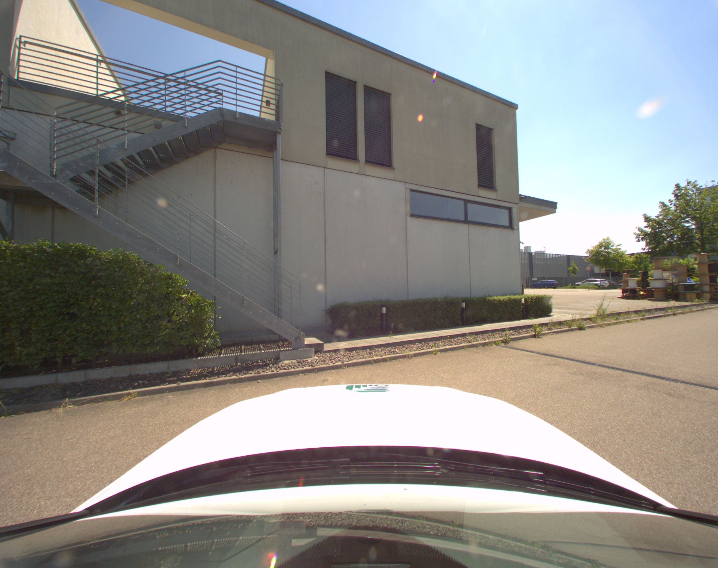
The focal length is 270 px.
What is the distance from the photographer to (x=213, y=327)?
488 cm

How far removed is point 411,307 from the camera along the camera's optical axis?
776cm

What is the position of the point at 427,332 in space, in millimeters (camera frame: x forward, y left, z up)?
(7302, -1735, -1348)

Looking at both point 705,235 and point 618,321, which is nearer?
point 618,321

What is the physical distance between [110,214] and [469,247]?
10.2 metres

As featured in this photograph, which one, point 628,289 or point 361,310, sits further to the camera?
point 628,289

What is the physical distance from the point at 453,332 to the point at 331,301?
11.6 feet

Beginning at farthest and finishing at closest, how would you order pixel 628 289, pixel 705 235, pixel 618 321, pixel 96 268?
1. pixel 705 235
2. pixel 628 289
3. pixel 618 321
4. pixel 96 268

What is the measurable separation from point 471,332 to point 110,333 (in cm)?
756

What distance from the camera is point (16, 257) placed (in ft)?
12.4

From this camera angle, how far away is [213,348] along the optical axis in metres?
5.42

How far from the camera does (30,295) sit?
3697 mm

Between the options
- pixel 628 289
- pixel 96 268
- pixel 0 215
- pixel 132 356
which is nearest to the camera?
pixel 96 268

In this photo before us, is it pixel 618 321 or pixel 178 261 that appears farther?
pixel 618 321

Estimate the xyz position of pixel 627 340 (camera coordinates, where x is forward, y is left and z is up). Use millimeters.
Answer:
(6693, -6575, -1433)

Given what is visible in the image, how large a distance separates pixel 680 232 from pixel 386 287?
103 feet

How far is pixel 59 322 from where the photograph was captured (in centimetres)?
388

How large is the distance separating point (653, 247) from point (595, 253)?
31.6 feet

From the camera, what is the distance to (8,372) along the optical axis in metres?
4.10

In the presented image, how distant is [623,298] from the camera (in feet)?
63.1

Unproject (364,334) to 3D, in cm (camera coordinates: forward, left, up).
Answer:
(718, -1, -136)

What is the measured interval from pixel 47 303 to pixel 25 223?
307 cm

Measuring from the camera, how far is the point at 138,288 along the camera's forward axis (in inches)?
169
